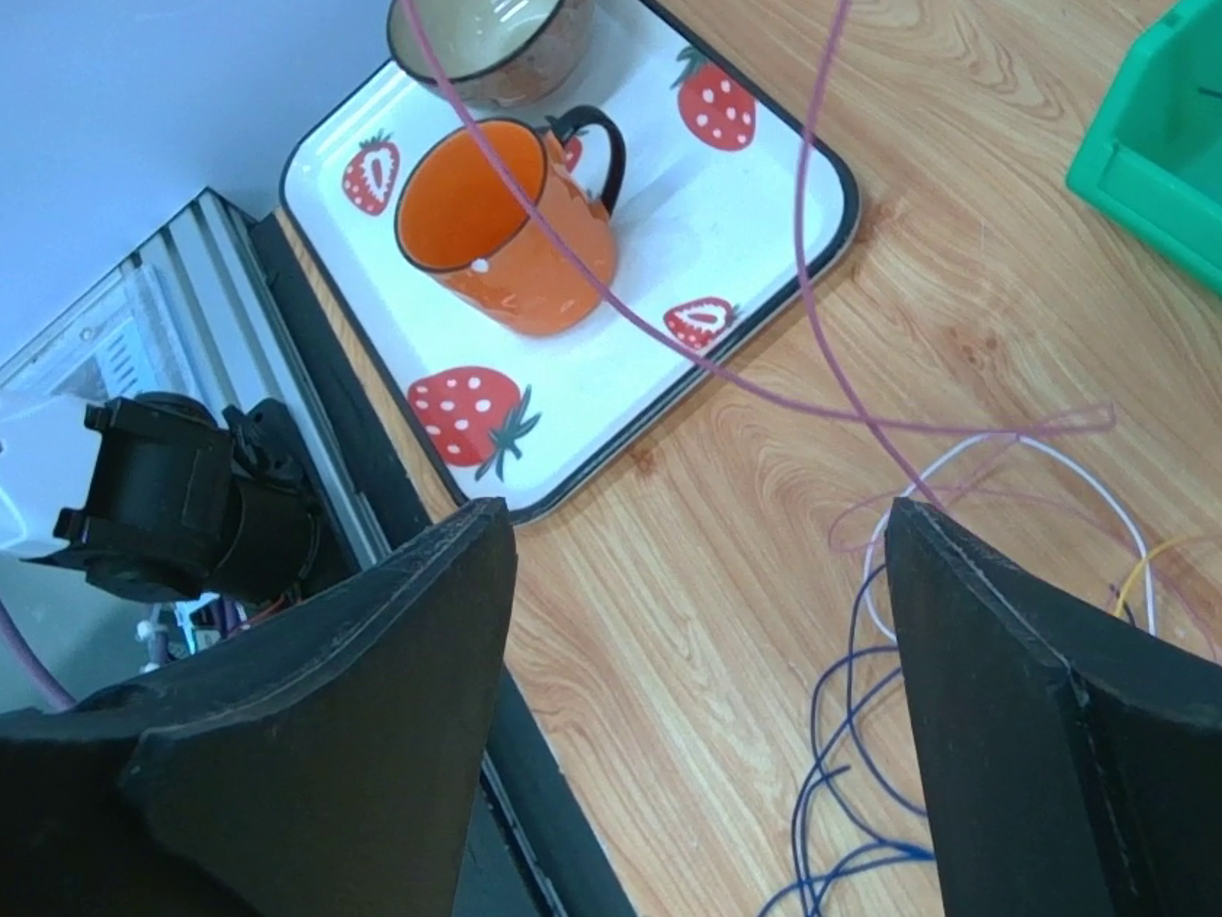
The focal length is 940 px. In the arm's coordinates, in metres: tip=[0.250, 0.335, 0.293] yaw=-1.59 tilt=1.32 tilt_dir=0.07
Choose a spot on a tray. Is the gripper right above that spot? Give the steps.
Tray: at (586, 384)
Spot straight below the gripper: (929, 711)
Offset right in the image ≈ -0.161 m
Offset up in the image ≈ 0.174 m
Image right, in the arm's axes = (cos(yaw), sin(yaw)) = (cos(-1.59), sin(-1.59)) = (-0.019, -1.000)
Image up, in the arm's axes = (-sin(yaw), cos(yaw)) = (1.000, -0.019)
Move = offset right · image right + offset up · image up = -0.161 · (-0.019, -1.000) + 0.174 · (1.000, -0.019) = (0.177, 0.158) m
New position = tip + move = (0.250, 0.335) + (0.177, 0.158) = (0.427, 0.493) m
Distance to move = √(0.177² + 0.158²) = 0.237 m
Lined up (within 0.02 m)? 0.237 ≥ 0.02, so no
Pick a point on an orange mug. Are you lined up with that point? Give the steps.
Orange mug: at (502, 249)
Spot straight below the gripper: (929, 711)
Offset right in the image ≈ -0.164 m
Offset up in the image ≈ 0.206 m
Image right, in the arm's axes = (cos(yaw), sin(yaw)) = (cos(-1.59), sin(-1.59)) = (-0.019, -1.000)
Image up, in the arm's axes = (-sin(yaw), cos(yaw)) = (1.000, -0.019)
Move = offset right · image right + offset up · image up = -0.164 · (-0.019, -1.000) + 0.206 · (1.000, -0.019) = (0.209, 0.160) m
New position = tip + move = (0.250, 0.335) + (0.209, 0.160) = (0.459, 0.495) m
Distance to move = √(0.209² + 0.160²) = 0.263 m
Lined up (within 0.02 m)? 0.263 ≥ 0.02, so no
